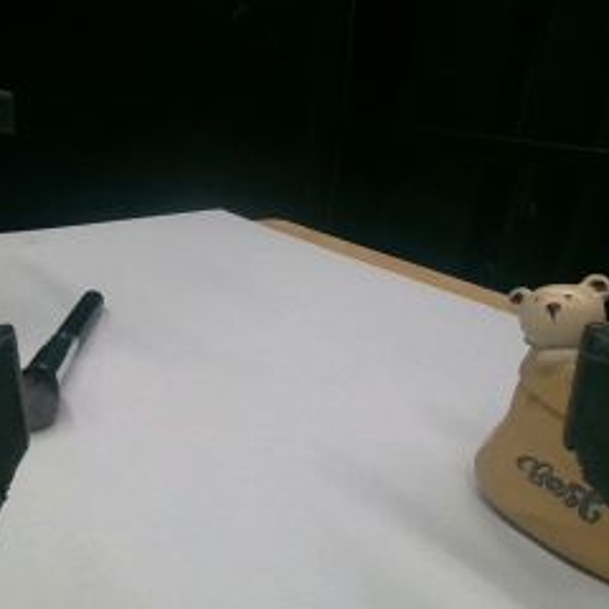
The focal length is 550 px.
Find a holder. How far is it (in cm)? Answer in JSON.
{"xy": [572, 496], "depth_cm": 20.3}
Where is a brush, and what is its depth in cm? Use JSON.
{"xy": [59, 356], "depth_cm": 31.5}
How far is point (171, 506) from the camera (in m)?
0.23
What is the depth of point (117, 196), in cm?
136.5
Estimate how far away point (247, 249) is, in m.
0.58
